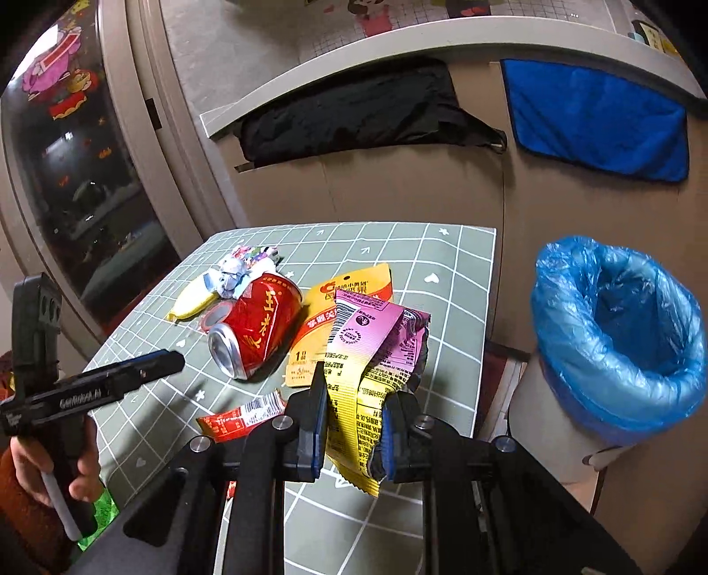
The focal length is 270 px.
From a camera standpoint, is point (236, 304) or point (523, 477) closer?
point (523, 477)

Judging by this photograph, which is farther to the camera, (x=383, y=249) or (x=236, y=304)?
(x=383, y=249)

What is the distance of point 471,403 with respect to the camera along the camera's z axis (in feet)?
0.646

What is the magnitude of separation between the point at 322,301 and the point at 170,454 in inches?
9.04

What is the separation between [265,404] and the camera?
0.193 meters

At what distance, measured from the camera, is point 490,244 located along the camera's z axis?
1.054ft

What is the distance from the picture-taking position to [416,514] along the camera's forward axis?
13.5 centimetres

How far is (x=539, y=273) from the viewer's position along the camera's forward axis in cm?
24.1

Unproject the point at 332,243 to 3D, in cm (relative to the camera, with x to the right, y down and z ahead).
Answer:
(-2.7, -8.1, 38.8)

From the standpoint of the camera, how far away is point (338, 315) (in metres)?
0.125

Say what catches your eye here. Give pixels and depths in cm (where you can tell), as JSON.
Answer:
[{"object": "bin", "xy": [620, 335]}, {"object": "table", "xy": [442, 247], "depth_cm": 31.3}, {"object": "wrapper", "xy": [371, 354], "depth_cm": 10.4}]

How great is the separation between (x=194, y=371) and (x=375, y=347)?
0.257 metres

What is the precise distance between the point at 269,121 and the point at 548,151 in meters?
0.665

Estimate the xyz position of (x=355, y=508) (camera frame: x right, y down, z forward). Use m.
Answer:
(0.002, 0.135, 0.140)

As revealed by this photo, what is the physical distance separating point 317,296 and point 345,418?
0.214m

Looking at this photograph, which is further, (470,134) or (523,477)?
(470,134)

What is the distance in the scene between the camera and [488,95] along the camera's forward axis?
0.310 m

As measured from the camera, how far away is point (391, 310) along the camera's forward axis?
0.417 ft
